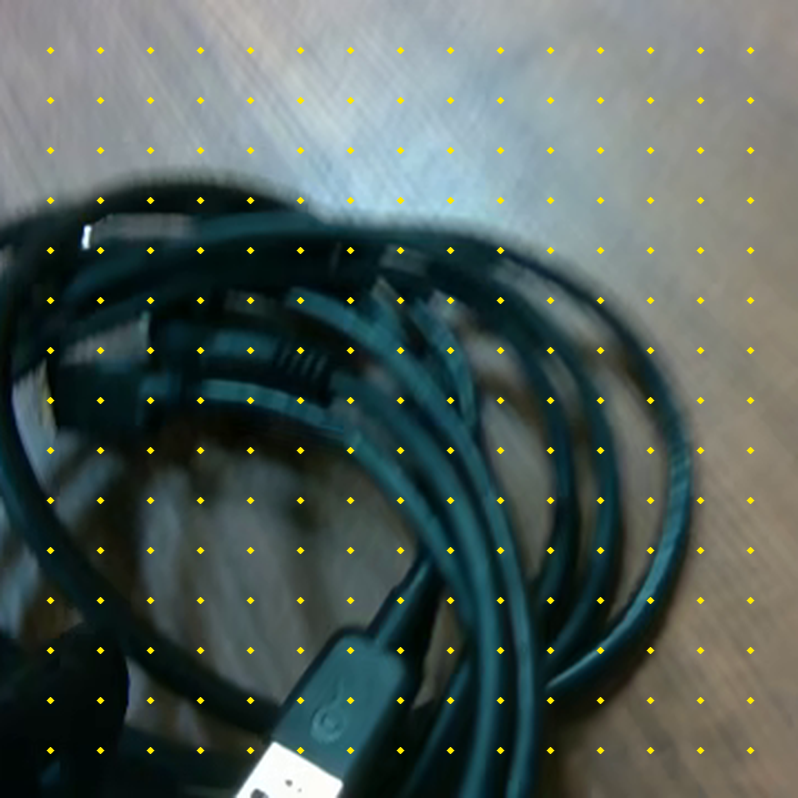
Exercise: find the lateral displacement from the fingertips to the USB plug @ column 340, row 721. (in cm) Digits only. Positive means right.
-1.8
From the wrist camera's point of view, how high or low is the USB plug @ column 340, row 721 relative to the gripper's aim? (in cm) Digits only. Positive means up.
-0.8
